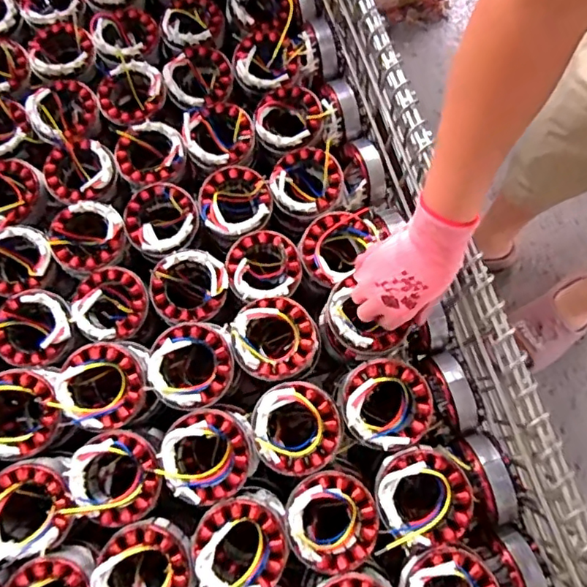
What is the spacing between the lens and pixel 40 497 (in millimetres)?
572

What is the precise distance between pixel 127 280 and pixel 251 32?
0.37 meters

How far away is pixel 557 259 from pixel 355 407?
670 millimetres

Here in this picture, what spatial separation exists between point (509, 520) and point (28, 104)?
720 mm

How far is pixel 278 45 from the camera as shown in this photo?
0.67m

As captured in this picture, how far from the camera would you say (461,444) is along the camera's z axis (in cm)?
56.2

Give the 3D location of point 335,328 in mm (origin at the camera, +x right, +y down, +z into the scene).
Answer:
(42, 33, 547)

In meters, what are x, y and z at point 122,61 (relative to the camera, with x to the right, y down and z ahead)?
(-0.224, -0.303, 0.671)

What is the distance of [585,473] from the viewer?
36.76 inches

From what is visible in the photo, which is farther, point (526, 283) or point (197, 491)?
point (526, 283)

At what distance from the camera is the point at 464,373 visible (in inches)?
22.27

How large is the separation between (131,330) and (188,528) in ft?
0.70

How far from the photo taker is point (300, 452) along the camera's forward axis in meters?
0.54

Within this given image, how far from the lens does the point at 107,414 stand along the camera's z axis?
53.8 centimetres

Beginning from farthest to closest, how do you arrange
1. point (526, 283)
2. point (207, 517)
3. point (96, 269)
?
point (526, 283), point (96, 269), point (207, 517)

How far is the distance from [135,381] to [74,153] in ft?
1.02

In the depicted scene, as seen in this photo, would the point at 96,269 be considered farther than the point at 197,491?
Yes

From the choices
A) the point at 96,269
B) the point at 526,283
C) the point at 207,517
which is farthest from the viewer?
the point at 526,283

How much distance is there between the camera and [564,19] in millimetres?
316

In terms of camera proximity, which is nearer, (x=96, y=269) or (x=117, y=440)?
(x=117, y=440)

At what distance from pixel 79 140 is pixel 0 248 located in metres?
0.16

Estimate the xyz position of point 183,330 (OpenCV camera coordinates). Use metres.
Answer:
(-0.116, 0.037, 0.554)

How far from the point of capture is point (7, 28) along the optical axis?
69.3 cm
